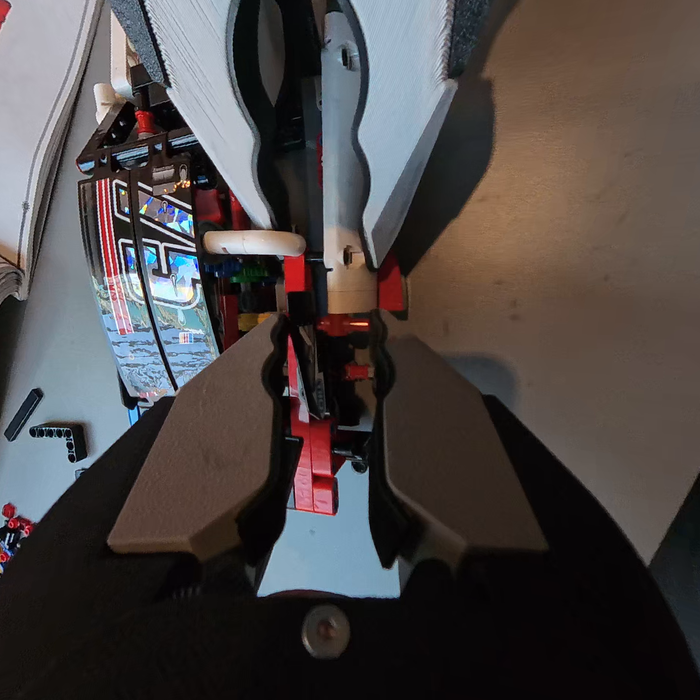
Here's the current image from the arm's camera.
### Do you think the spot at (659, 318) or the spot at (444, 535) is closer to the camera?
The spot at (444, 535).

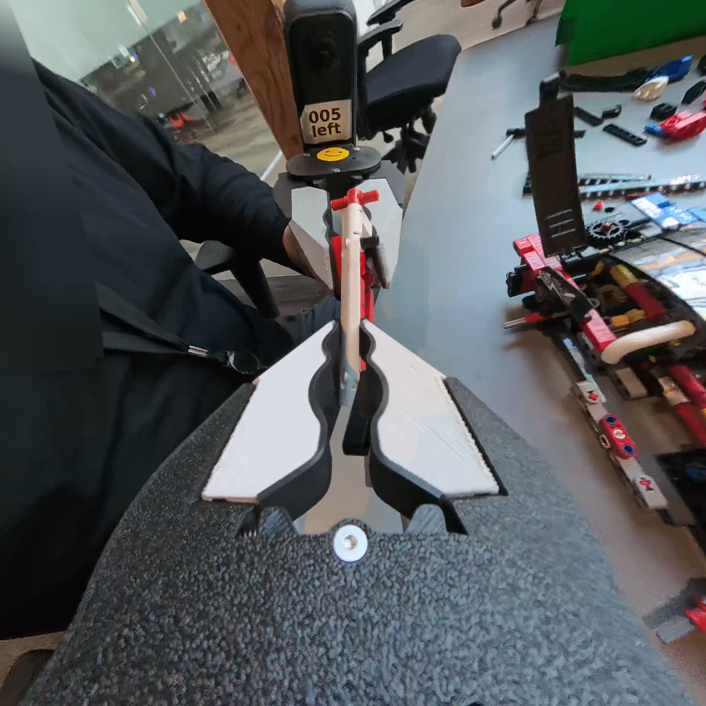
### Do you think the spot at (72, 510) or the spot at (70, 46) is closer to the camera?
The spot at (72, 510).

